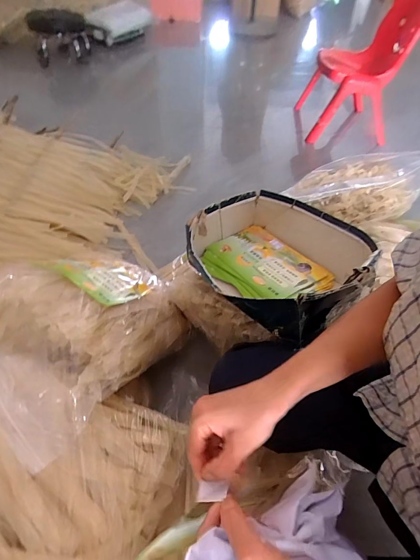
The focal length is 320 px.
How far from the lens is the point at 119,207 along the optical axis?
43.91 inches

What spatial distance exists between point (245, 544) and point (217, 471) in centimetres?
6.3

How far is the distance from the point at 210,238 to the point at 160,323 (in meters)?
0.213

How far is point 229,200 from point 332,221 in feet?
0.693

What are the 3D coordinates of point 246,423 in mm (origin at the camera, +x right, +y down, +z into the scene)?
(34, 136, 293)

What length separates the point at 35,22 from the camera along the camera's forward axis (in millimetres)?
1954

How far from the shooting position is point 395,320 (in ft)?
0.977

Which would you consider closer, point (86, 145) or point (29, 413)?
point (29, 413)

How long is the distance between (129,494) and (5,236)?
0.775 meters

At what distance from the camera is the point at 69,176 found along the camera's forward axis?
1.098 meters

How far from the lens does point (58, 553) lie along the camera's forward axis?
14.12 inches

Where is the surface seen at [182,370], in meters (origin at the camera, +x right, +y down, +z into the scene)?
(-0.062, 0.201, 0.694)

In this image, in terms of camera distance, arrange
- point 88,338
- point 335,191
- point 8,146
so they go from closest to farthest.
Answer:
point 88,338
point 335,191
point 8,146

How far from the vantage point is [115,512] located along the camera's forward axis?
0.401 metres

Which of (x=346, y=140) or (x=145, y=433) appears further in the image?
(x=346, y=140)

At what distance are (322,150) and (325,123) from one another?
26.1cm

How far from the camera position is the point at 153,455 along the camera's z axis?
1.503ft

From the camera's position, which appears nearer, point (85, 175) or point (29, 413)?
point (29, 413)

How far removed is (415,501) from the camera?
1.044 feet

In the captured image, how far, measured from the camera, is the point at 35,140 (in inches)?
46.54

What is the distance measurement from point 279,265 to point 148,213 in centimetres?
64.2

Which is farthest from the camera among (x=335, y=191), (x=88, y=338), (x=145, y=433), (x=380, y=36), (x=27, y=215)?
(x=380, y=36)

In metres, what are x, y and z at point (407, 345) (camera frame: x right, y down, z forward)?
(0.174, 0.058, 0.277)
